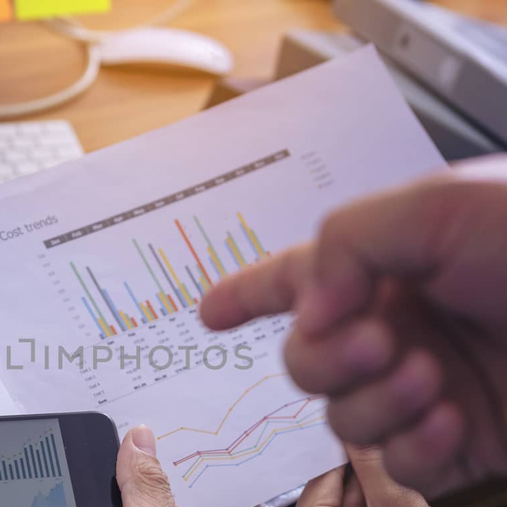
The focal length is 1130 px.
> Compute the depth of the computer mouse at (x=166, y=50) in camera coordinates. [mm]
Approximately 809 millimetres.
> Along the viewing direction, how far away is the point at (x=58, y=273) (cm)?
Approximately 58.5 centimetres.
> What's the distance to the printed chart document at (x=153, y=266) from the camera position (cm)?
Approximately 60.2 centimetres.
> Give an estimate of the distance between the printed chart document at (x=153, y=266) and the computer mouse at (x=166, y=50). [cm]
Approximately 27.0 centimetres.
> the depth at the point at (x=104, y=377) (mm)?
Approximately 572 millimetres.
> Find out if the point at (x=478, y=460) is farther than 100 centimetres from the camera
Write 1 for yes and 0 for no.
0
